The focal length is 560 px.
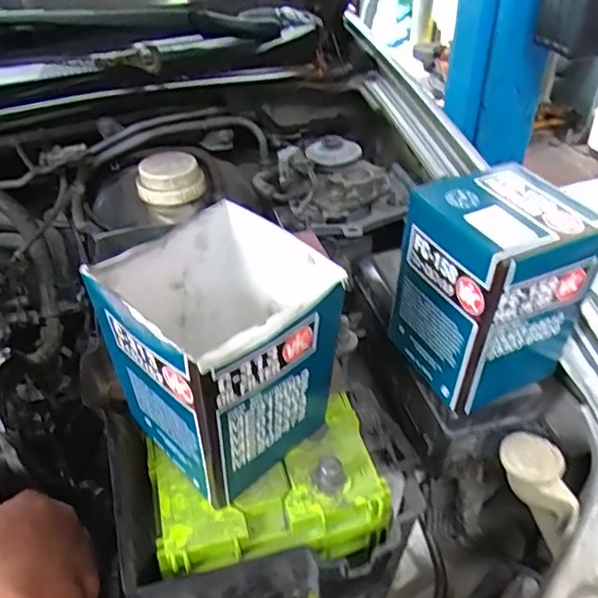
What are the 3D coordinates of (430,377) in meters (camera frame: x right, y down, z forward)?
(0.109, 0.065, 0.469)

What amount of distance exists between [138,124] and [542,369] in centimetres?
54.3

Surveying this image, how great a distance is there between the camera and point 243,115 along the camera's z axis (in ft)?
2.474

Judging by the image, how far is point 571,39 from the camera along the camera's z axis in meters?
1.362

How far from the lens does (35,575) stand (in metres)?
0.366

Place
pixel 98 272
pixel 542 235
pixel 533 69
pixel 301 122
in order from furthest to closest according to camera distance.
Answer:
pixel 533 69 > pixel 301 122 > pixel 542 235 > pixel 98 272

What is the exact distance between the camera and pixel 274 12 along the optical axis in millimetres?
810

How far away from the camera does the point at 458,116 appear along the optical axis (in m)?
1.769

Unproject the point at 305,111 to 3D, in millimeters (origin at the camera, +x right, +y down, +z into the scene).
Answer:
(10, -271, 810)

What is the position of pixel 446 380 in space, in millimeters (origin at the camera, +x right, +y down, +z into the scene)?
(117, 65, 449)

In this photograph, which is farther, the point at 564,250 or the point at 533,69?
the point at 533,69

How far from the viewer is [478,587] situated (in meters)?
0.566

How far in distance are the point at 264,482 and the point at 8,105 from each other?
0.535 m

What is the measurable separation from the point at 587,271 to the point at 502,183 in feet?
0.284

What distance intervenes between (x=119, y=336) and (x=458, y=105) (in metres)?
1.666

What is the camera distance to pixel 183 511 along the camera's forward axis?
1.288 ft

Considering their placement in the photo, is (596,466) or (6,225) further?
(6,225)

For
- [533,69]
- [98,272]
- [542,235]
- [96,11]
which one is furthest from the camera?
[533,69]

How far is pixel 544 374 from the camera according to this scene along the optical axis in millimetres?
475

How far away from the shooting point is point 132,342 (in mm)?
324

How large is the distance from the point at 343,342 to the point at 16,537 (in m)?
0.294

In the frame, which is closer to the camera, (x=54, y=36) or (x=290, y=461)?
(x=290, y=461)

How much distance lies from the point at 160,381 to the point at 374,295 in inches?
12.76
